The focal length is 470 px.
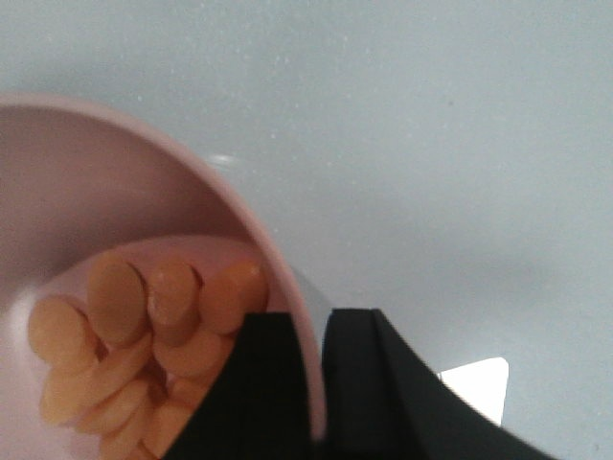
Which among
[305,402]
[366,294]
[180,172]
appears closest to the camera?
[305,402]

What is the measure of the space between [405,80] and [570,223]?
2.50 inches

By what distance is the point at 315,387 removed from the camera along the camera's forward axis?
0.085m

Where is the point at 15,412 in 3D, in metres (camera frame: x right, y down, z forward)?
(-0.088, 0.059, 0.145)

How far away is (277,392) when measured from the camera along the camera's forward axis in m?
0.082

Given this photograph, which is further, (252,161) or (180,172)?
(252,161)

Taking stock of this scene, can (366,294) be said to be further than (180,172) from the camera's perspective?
Yes

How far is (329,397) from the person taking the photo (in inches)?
3.29

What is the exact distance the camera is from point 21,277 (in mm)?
148

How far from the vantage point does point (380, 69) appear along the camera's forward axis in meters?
0.142

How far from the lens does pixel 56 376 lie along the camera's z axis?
147 mm

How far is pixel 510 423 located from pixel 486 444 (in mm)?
88

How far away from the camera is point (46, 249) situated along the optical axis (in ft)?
0.475

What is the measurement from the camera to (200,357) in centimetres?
13.7

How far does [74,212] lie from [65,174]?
0.050 feet

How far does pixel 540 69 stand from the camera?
5.42 inches

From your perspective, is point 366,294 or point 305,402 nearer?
point 305,402

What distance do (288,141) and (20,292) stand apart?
97 millimetres

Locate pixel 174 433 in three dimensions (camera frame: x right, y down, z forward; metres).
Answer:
(-0.036, 0.060, 0.133)

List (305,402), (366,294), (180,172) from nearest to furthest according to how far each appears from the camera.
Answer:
(305,402), (180,172), (366,294)

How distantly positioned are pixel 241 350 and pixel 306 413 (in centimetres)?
2.2

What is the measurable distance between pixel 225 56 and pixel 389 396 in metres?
0.109

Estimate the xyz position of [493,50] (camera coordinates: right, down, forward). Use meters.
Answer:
(0.056, -0.049, 0.139)
